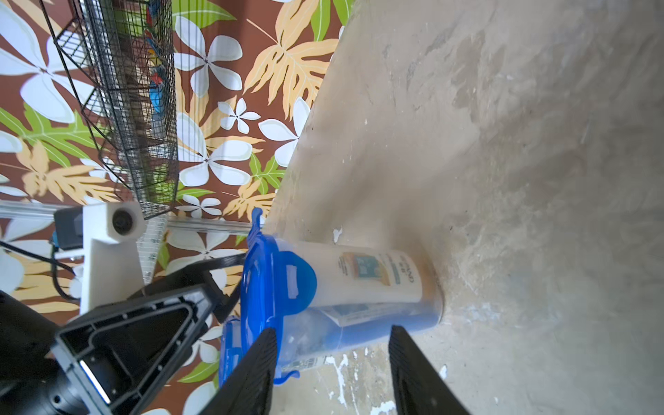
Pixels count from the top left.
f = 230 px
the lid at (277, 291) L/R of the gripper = Left.
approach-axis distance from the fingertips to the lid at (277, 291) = 3.2cm.
